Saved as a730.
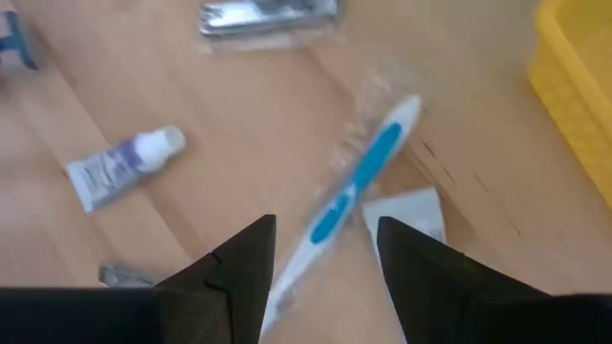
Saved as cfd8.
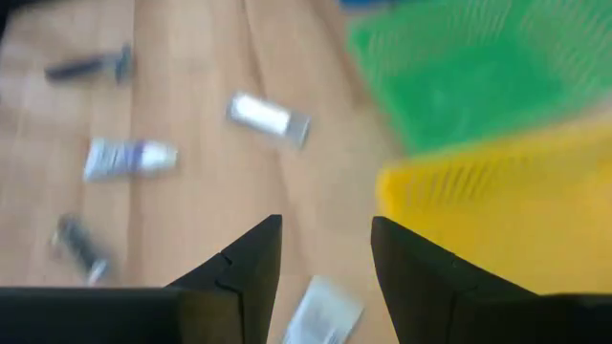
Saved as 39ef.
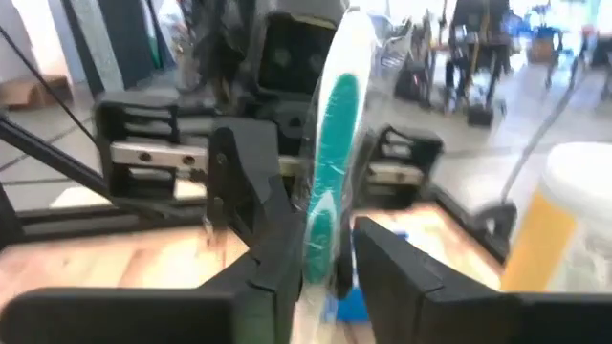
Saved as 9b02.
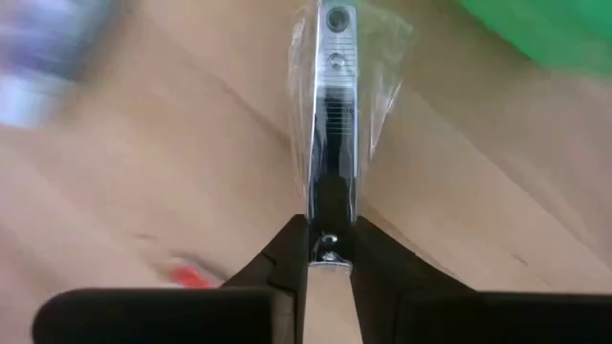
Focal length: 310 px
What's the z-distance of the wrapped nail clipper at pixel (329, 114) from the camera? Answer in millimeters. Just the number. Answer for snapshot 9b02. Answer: 92
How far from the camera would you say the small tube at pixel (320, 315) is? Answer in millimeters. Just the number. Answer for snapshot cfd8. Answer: 197
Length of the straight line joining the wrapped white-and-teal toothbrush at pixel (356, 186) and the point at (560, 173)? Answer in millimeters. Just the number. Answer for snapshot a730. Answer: 89
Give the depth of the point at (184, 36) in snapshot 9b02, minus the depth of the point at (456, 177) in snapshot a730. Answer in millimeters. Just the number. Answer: -23
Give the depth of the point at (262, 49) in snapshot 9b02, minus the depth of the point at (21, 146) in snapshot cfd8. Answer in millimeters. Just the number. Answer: -205
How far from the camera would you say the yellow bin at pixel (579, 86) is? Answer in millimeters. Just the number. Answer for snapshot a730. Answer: 101
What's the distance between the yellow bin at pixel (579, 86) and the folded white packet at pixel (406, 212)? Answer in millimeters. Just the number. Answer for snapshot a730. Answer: 80
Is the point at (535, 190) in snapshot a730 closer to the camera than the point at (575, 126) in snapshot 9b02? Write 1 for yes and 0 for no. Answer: 0
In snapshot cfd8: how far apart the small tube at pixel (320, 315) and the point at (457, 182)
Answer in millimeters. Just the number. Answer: 118
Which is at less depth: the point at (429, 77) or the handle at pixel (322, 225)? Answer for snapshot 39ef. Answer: handle at pixel (322, 225)
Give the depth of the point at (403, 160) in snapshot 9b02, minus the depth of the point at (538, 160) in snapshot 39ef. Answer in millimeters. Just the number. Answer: -2729
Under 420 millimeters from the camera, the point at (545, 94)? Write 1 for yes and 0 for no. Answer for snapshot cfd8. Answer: 1
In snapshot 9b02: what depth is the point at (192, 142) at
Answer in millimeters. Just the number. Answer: 131
